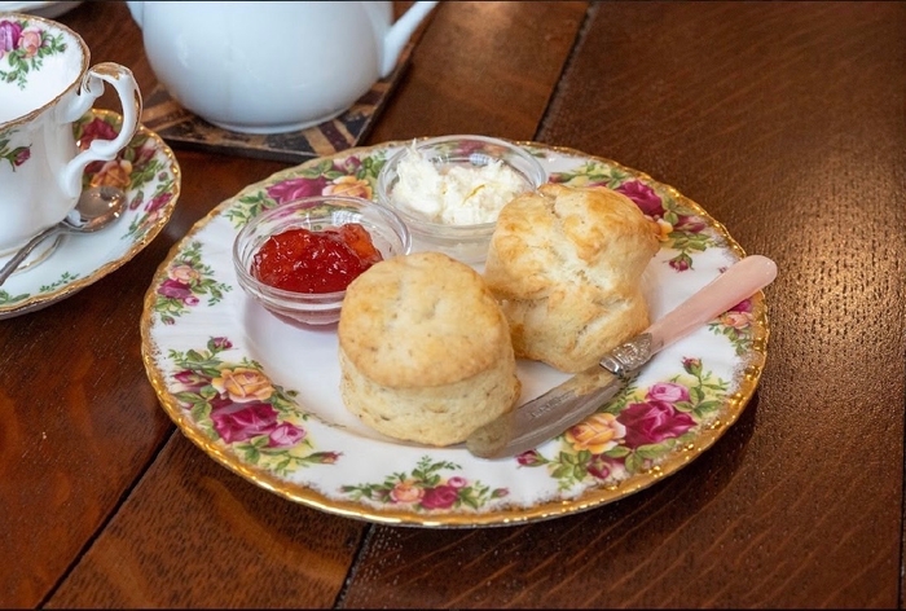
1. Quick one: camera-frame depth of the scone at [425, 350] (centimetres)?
47
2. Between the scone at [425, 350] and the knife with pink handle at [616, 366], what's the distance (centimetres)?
7
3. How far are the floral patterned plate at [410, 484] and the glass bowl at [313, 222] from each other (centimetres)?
16
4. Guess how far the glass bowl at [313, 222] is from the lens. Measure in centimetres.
59
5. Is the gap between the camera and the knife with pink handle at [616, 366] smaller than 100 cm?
yes
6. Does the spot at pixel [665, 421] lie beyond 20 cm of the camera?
yes
